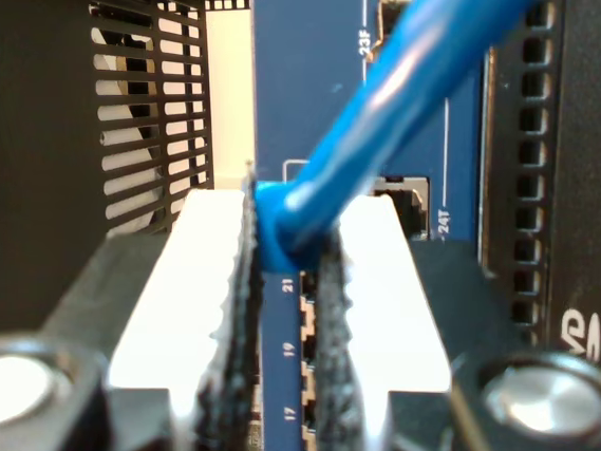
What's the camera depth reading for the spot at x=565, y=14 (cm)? Around 10.2 cm
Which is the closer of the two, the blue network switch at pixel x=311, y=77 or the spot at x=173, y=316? The spot at x=173, y=316
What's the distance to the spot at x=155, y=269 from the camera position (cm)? Around 8.4 cm
